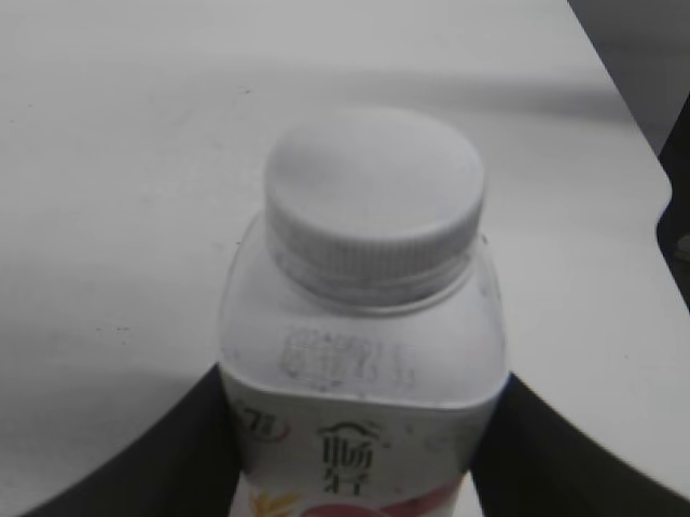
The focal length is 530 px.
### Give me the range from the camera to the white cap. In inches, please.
3.3 inches.

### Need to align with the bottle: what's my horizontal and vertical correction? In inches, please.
Right: 0.0 inches, up: 1.0 inches.

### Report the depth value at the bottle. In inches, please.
3.4 inches.

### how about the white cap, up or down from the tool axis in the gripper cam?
Up.

